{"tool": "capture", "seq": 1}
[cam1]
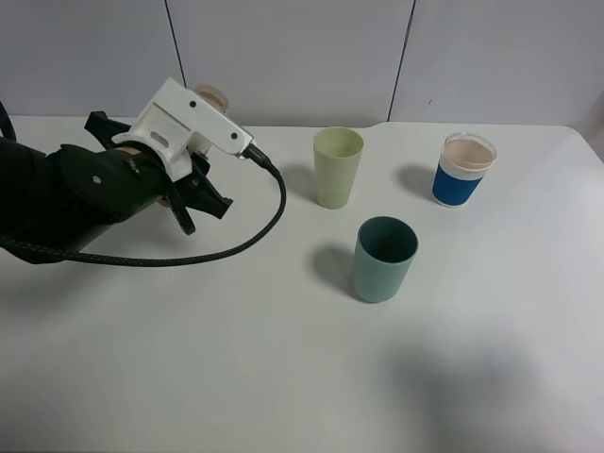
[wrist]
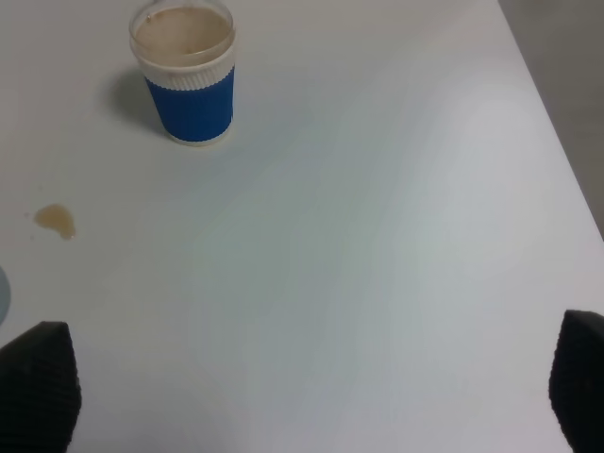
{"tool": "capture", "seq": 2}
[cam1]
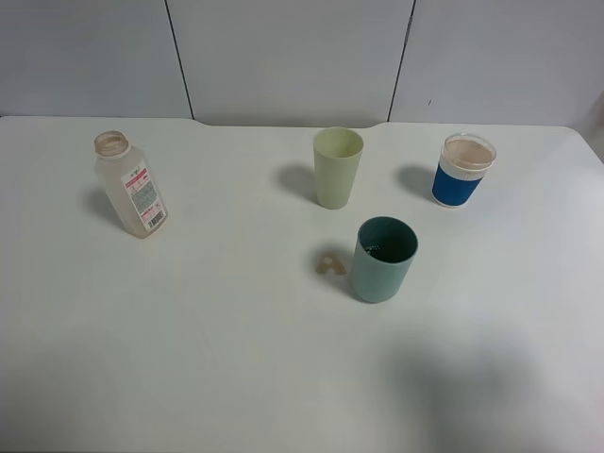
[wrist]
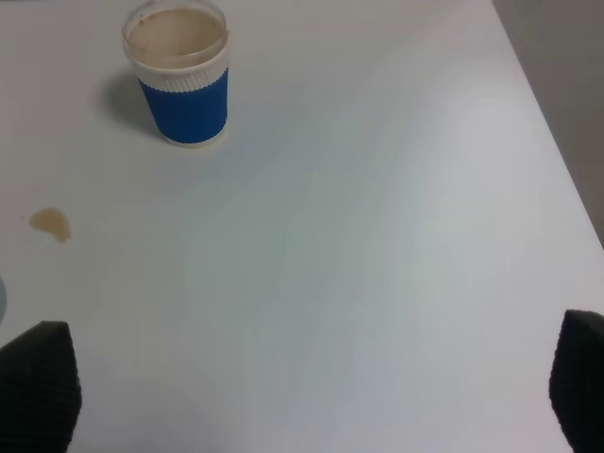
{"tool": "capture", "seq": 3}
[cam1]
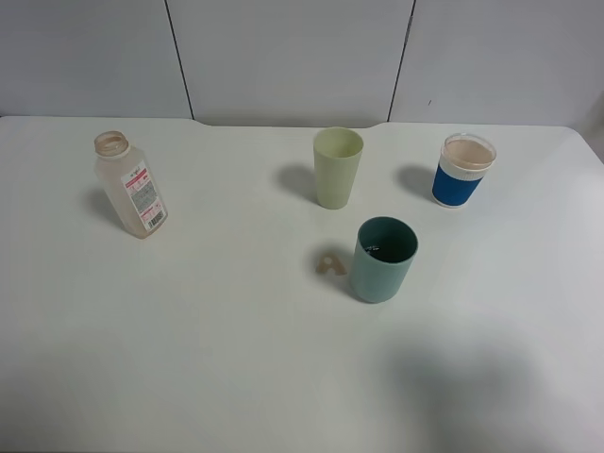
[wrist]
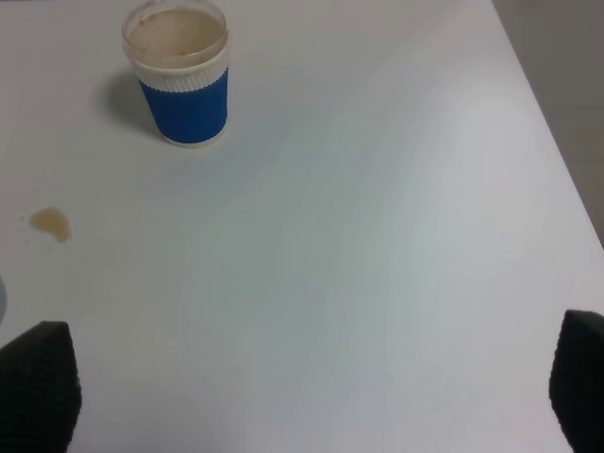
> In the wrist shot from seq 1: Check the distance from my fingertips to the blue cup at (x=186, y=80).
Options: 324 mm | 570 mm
324 mm
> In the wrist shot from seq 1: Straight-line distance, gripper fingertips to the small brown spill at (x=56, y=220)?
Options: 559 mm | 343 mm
343 mm
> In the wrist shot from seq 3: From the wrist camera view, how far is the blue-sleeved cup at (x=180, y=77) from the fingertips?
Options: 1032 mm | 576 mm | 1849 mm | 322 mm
322 mm
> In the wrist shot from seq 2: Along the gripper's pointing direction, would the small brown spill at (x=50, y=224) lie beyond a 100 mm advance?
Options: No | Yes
Yes
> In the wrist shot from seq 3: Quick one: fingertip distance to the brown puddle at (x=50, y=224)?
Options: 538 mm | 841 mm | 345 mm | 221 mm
345 mm
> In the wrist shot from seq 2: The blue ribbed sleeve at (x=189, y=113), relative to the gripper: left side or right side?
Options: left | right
left
